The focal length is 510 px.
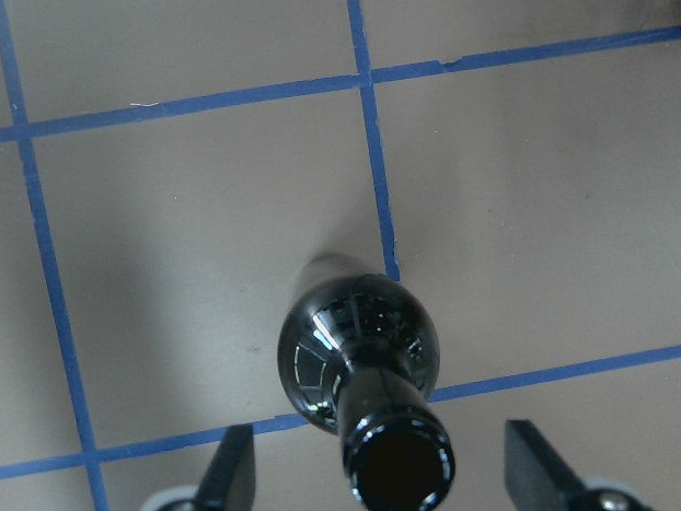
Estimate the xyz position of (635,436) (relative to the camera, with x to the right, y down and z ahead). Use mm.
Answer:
(232, 142, 395)

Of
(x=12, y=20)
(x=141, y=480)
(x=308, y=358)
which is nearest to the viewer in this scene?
(x=308, y=358)

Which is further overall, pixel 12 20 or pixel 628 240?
pixel 628 240

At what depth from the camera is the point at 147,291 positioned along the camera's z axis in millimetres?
363

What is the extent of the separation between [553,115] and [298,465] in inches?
12.64

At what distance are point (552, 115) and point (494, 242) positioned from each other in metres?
0.10

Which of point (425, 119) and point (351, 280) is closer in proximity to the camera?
point (351, 280)

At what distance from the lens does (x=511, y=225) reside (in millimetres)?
373

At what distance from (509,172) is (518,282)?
8.2cm

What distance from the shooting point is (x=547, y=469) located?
121 millimetres

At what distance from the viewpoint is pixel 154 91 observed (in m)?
0.35

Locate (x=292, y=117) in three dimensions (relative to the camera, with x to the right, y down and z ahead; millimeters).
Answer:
(-34, -97, 356)

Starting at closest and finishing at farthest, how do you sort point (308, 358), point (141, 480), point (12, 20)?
1. point (308, 358)
2. point (12, 20)
3. point (141, 480)

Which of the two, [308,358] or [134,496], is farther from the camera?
[134,496]

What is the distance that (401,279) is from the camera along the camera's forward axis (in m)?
0.37

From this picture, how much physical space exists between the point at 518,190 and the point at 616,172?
0.08m

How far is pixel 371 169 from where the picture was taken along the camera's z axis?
36.3 cm

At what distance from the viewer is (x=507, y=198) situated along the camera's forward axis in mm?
370

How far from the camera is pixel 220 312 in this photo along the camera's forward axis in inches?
14.47

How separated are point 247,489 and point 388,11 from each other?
32.2 cm

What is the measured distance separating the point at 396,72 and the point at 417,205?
0.311 ft

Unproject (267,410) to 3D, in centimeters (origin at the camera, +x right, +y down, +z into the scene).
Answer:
(-5.4, 11.6, 37.7)

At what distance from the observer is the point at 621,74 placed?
0.37 m
